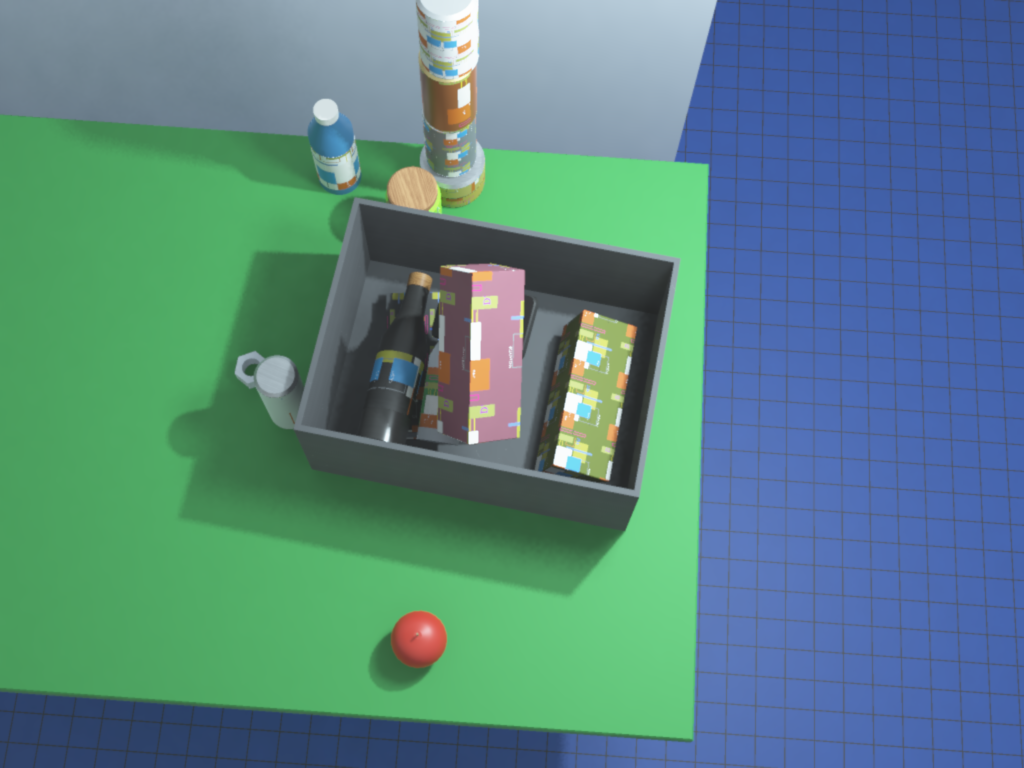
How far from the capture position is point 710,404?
244.3 centimetres

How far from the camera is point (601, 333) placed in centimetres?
169.9

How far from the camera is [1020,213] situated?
8.452 ft

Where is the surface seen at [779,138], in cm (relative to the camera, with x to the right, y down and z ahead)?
(51.1, -46.9, 262.0)

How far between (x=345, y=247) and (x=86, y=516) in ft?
1.534

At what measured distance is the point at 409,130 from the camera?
7.950 feet

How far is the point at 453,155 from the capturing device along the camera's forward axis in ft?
5.660

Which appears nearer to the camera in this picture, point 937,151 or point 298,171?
point 298,171

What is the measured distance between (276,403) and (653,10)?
85.4 cm

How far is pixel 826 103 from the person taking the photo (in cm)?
264.7

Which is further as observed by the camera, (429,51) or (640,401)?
(640,401)

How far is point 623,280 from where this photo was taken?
67.63 inches

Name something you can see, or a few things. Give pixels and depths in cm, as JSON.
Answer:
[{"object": "can", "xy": [448, 36], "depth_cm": 146.6}, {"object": "nut", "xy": [244, 364], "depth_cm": 175.6}]

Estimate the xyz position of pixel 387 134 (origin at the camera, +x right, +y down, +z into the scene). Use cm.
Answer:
(-22.1, -44.4, 244.2)

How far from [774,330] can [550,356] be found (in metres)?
0.835

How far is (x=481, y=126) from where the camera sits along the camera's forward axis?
7.848ft

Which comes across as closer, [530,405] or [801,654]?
[530,405]

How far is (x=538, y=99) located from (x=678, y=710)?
1098 millimetres
